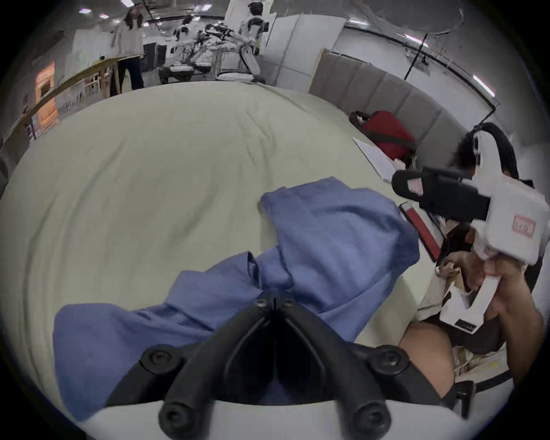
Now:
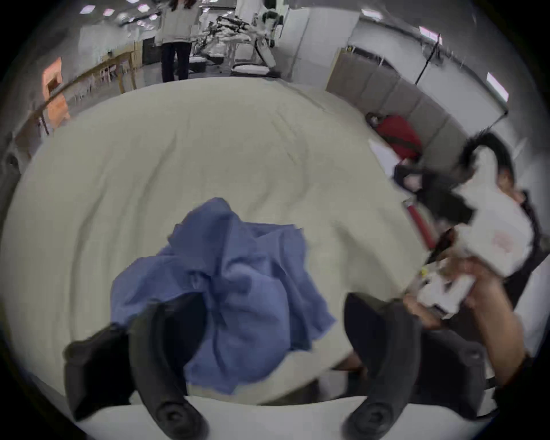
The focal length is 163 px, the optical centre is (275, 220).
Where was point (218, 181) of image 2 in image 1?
[147, 192]
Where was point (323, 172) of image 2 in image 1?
[292, 173]
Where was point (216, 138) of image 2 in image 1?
[164, 141]
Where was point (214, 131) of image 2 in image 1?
[165, 134]
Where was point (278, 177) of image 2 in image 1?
[224, 182]
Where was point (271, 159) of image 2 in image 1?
[221, 160]
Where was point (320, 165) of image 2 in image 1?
[289, 165]
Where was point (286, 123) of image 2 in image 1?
[253, 121]
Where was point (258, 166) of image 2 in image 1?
[201, 170]
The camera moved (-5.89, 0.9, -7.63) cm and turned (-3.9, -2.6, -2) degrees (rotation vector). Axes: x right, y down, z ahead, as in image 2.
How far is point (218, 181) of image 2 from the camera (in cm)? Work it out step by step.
In image 1: (147, 192)
Lens distortion: too large to triangulate
Depth ≈ 23.9 cm
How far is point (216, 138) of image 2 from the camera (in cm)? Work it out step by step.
In image 1: (164, 141)
Lens distortion: too large to triangulate
Depth ≈ 29.7 cm
